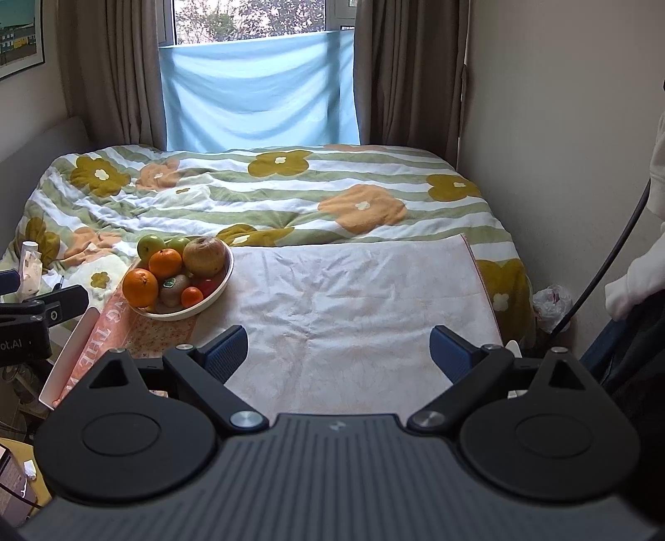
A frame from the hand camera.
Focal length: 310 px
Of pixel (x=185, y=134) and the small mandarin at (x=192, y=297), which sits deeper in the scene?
pixel (x=185, y=134)
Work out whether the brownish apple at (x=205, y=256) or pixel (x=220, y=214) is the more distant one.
pixel (x=220, y=214)
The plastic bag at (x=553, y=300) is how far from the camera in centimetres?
77.4 centimetres
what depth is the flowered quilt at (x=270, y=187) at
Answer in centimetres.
111.0 centimetres
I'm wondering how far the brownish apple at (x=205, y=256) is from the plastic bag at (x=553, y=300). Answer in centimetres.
93.8 centimetres
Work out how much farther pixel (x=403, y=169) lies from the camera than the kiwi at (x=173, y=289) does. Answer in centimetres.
81.5 centimetres
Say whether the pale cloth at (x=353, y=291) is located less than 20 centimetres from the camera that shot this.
no
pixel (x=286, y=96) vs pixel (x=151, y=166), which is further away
pixel (x=286, y=96)
